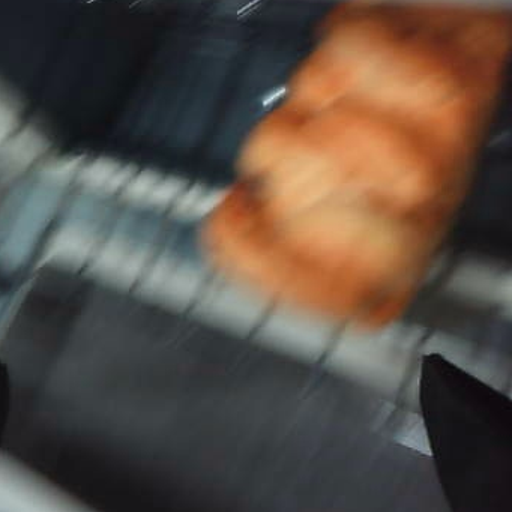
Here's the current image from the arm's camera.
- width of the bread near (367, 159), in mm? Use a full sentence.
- The width of the bread near (367, 159) is 53 mm.
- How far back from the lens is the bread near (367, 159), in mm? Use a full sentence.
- The depth of the bread near (367, 159) is 162 mm.
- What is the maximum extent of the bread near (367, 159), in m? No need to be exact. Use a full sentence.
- The estimated length of the bread near (367, 159) is 0.09 m.
